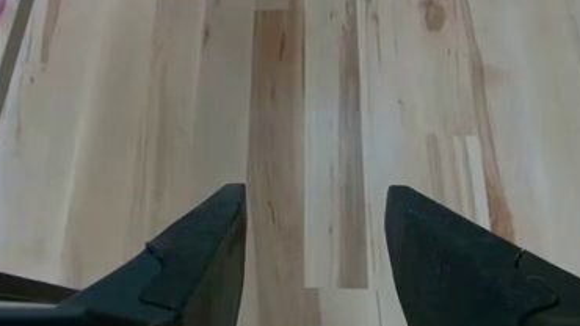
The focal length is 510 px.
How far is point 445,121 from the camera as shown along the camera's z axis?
39.1 centimetres

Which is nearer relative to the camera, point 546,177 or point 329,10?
point 546,177

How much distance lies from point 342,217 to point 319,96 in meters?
0.097

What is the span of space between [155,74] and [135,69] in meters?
0.019

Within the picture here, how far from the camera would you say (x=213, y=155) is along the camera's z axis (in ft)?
1.284

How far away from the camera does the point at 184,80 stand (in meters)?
0.412

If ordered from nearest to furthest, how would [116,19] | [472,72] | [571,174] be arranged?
[571,174] → [472,72] → [116,19]

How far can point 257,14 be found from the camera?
1.404 ft

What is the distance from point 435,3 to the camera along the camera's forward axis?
0.423 metres

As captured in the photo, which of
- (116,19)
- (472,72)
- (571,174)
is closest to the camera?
(571,174)

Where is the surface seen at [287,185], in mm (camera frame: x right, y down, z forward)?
(-2, 16, 381)

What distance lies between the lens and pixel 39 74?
42.0cm

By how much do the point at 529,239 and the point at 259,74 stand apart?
0.769 feet

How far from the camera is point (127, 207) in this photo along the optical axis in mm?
382

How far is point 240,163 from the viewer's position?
0.388 metres

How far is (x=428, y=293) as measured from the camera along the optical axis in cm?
8.7

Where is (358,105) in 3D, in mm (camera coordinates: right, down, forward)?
(53, -46, 398)

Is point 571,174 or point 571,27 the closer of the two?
point 571,174

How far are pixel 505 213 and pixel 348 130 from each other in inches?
4.99

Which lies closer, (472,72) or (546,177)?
(546,177)

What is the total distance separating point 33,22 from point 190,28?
0.143 meters

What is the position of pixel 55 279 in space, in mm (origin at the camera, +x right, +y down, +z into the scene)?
(-169, 83, 368)

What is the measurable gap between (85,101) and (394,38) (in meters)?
0.260
